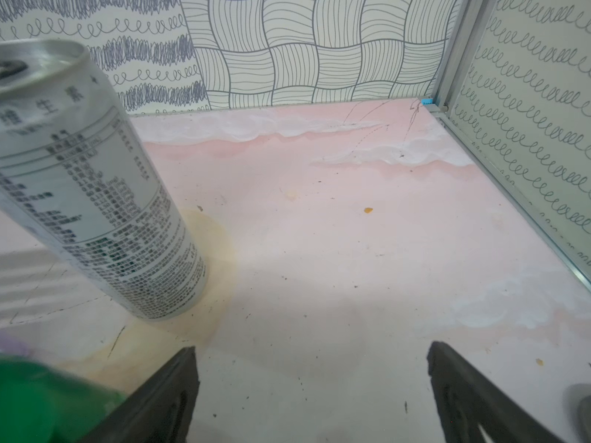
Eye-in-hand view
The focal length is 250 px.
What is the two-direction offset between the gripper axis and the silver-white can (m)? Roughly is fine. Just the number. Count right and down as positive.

(-0.09, -0.07)

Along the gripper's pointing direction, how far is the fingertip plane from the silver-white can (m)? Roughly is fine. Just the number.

0.02

